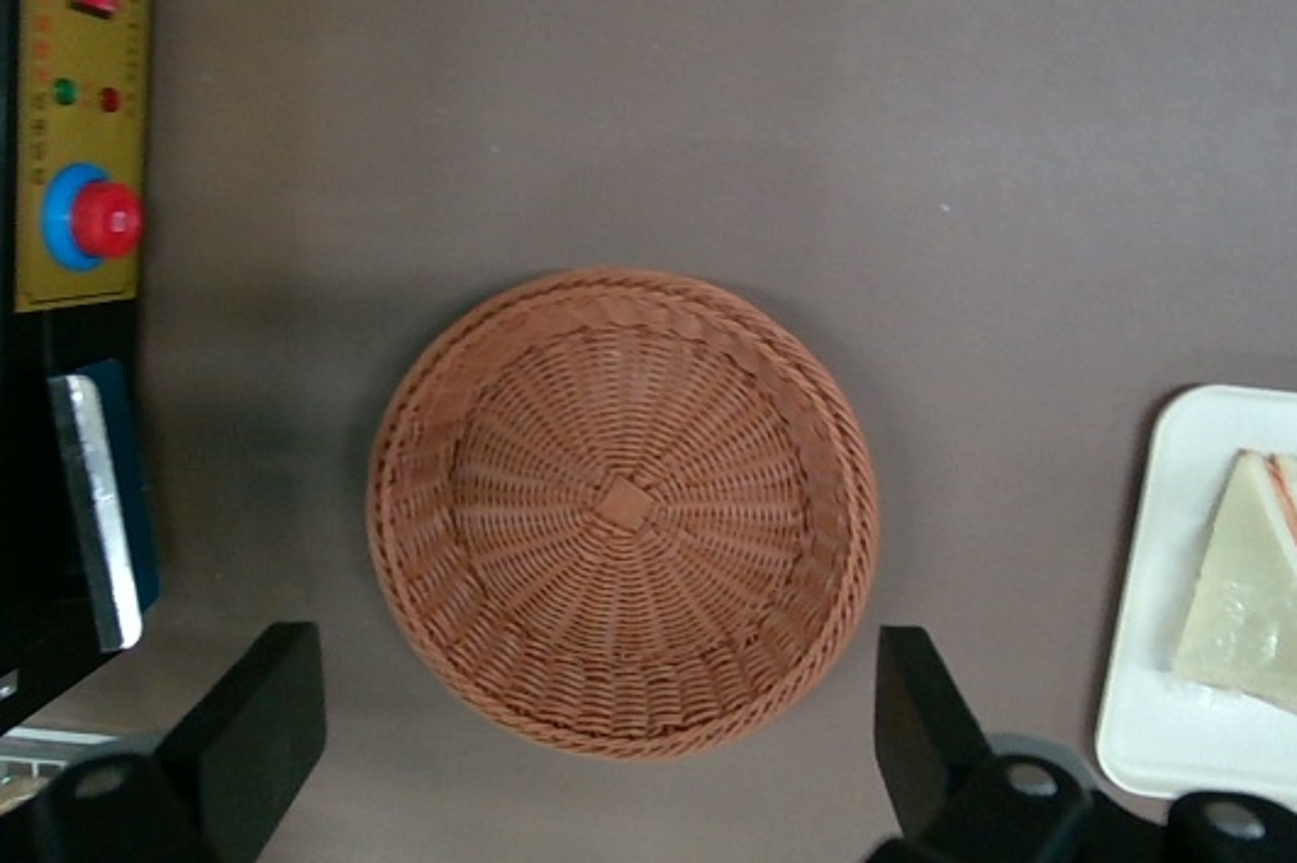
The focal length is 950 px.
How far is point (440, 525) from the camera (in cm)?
58.0
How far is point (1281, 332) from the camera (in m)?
0.547
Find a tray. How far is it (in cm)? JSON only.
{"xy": [1176, 737], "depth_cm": 58.7}
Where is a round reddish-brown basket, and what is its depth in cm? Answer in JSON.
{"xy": [625, 488], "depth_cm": 57.4}
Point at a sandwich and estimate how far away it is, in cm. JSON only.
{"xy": [1281, 635], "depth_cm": 56.5}
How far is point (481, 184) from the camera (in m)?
0.566
